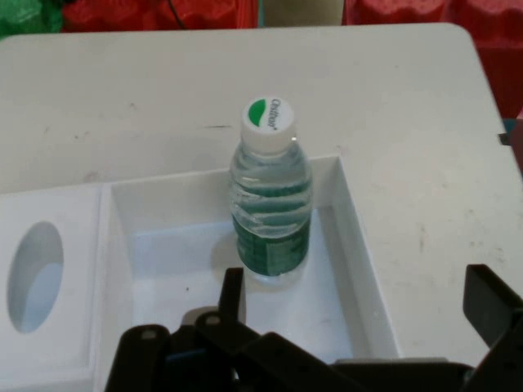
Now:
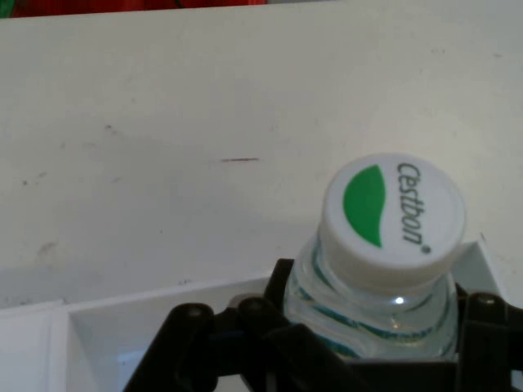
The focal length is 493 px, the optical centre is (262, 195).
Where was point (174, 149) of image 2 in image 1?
[174, 118]
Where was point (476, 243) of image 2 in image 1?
[338, 157]
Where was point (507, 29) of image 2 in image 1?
[406, 48]
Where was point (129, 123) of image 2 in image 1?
[145, 102]
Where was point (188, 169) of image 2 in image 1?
[183, 131]
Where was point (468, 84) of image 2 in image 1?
[374, 83]
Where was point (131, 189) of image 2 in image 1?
[145, 142]
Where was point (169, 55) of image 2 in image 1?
[174, 59]
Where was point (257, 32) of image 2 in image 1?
[236, 45]
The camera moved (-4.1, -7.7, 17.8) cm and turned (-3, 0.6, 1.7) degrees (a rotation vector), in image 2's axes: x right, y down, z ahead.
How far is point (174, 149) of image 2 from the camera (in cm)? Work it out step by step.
Same point in image 1: (174, 118)
Lens distortion: small
Corrected for the turn = (174, 118) rotated by (3, -0.6, -1.7) degrees = (165, 94)
Shift in y = 94 − 149 = -55 px
Pixels from centre = 94 − 195 = -101 px
Depth = (focal length × move down − pixels from centre × move ahead) ÷ shift = (493 × (-7.7) − (-101) × 17.8) ÷ (-55) = (-3796.1 − (-1797.8)) ÷ (-55) = -1998.3 ÷ (-55) = 36.3 cm
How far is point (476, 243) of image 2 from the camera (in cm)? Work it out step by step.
Same point in image 1: (338, 157)
Lens distortion: small
Corrected for the turn = (338, 157) rotated by (3, -0.6, -1.7) degrees = (332, 129)
Shift in x = 332 − 476 = -144 px
Pixels from centre = 332 − 262 = 70 px
Depth = (focal length × move right − pixels from centre × move ahead) ÷ shift = (493 × (-4.1) − 70 × 17.8) ÷ (-144) = (-2021.3 − 1246) ÷ (-144) = -3267.3 ÷ (-144) = 22.7 cm
